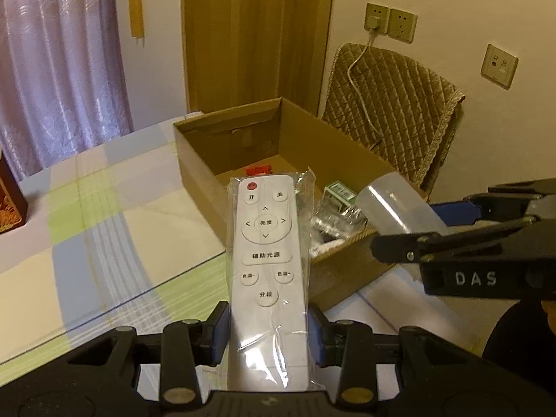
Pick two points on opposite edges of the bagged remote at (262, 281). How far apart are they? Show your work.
Physical size ≈ 4.2 cm
Opposite edges: (229, 281), (308, 282)
Apparent size = √((308 − 229)² + (282 − 281)²) = 79 px
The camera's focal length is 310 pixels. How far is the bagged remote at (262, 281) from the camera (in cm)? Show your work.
Distance = focal length × physical size / apparent size = 310 × 4.2 / 79 = 16.5 cm
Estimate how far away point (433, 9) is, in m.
0.534
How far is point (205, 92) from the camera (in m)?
0.733
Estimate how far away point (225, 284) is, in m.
0.399
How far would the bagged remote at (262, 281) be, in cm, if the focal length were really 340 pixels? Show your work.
Distance = focal length × physical size / apparent size = 340 × 4.2 / 79 = 18.1 cm
